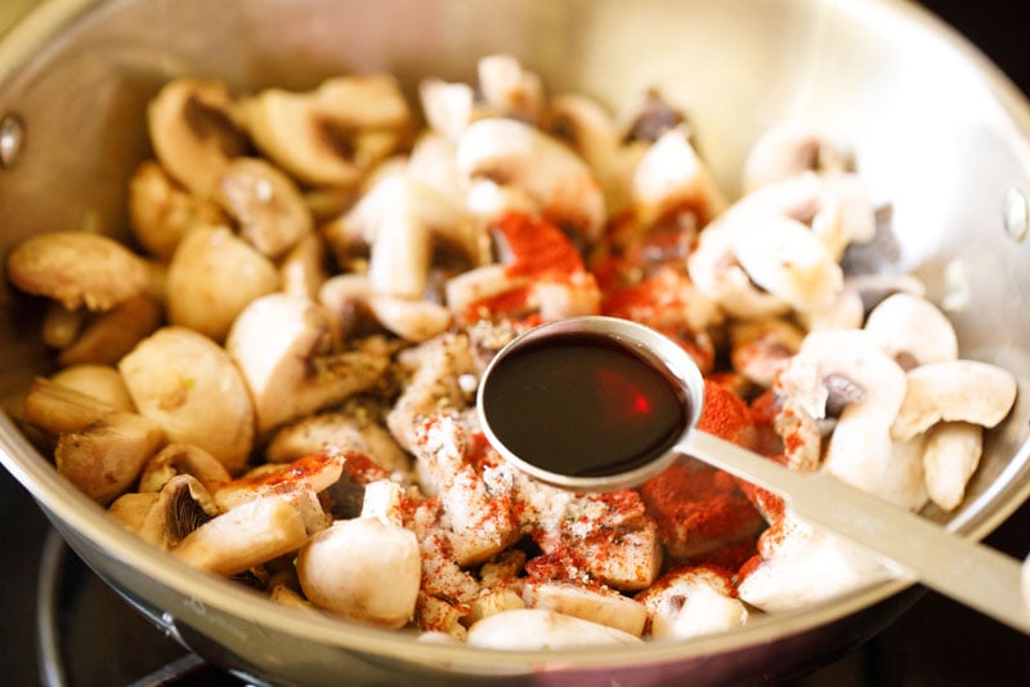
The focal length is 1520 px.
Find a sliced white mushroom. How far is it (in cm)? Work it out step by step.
Location: (542, 632)
Endpoints: (469, 629), (640, 639)
Apparent size = sqrt((640 - 469)^2 + (639 - 629)^2) = 171 px
Physical size ≈ 3.2 cm
Distance = focal length * physical size / apparent size = 1520 * 3.2 / 171 = 28.4 cm
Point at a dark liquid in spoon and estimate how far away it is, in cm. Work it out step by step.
Location: (583, 405)
Endpoints: (483, 395), (686, 418)
Apparent size = sqrt((686 - 483)^2 + (418 - 395)^2) = 204 px
Physical size ≈ 4.4 cm
Distance = focal length * physical size / apparent size = 1520 * 4.4 / 204 = 32.8 cm
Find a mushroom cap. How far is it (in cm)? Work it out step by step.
Location: (330, 128)
Endpoints: (254, 138), (410, 116)
Apparent size = sqrt((410 - 254)^2 + (138 - 116)^2) = 158 px
Physical size ≈ 4.2 cm
Distance = focal length * physical size / apparent size = 1520 * 4.2 / 158 = 40.4 cm
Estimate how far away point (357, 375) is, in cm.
35.6
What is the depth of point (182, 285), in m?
0.366
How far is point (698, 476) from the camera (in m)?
0.331
